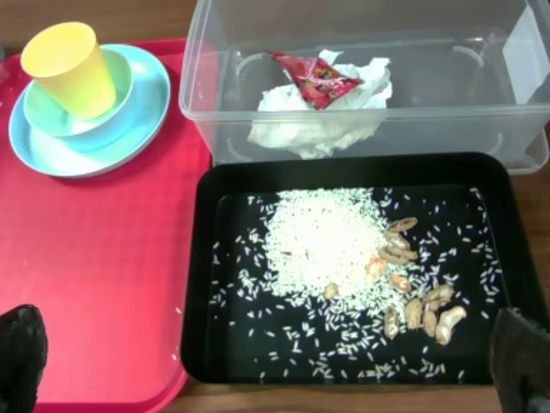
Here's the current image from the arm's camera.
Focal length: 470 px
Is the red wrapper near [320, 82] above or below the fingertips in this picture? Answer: above
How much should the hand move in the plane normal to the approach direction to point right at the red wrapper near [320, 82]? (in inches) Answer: right by 2 inches and down by 2 inches
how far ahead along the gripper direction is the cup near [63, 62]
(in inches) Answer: 15 inches
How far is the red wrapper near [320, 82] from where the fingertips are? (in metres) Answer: 0.38 metres
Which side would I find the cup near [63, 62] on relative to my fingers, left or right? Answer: left
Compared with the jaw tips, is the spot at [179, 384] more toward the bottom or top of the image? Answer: bottom
